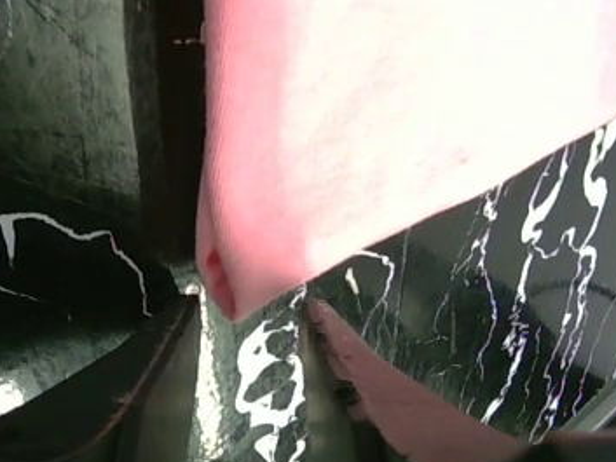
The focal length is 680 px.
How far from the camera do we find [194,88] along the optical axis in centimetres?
12.7

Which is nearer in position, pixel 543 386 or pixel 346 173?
pixel 346 173

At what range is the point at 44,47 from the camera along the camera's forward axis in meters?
0.104

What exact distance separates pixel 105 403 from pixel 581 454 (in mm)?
62

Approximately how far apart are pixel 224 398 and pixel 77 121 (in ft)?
0.291

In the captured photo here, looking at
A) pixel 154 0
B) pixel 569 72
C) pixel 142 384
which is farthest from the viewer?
pixel 569 72

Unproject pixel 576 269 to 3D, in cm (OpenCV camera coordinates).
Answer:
(11.8, 1.7, 31.0)

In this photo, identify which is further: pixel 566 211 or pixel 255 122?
pixel 566 211

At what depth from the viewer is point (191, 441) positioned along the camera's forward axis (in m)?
0.173

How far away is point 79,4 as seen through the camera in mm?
105

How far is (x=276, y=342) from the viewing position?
18.0 cm

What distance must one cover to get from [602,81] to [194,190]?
15.1cm

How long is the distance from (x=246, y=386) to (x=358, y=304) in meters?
0.042

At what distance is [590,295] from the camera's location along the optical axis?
33.9 centimetres

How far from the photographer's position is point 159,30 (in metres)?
0.117

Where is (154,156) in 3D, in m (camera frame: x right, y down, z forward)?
(-0.029, -0.014, 0.128)

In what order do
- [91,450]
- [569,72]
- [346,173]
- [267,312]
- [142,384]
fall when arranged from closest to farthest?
[91,450] → [142,384] → [346,173] → [267,312] → [569,72]

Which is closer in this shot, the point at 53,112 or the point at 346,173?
the point at 53,112

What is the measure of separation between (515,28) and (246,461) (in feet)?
0.452

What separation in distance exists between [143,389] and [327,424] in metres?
0.037

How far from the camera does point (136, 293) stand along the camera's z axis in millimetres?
139

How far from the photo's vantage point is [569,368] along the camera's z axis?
366 millimetres

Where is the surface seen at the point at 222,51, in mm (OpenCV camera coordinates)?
(-15, -31, 115)
